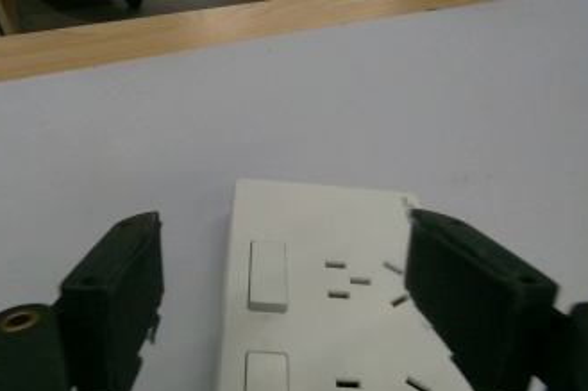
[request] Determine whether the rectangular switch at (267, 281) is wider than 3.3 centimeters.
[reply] no
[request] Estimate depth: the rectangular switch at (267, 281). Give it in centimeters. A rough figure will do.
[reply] The camera is 14 centimeters from the rectangular switch at (267, 281).
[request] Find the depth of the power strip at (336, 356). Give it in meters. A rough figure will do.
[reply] The depth is 0.13 meters.
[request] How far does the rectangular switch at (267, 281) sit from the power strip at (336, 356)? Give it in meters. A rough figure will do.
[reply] Estimated: 0.03 meters.
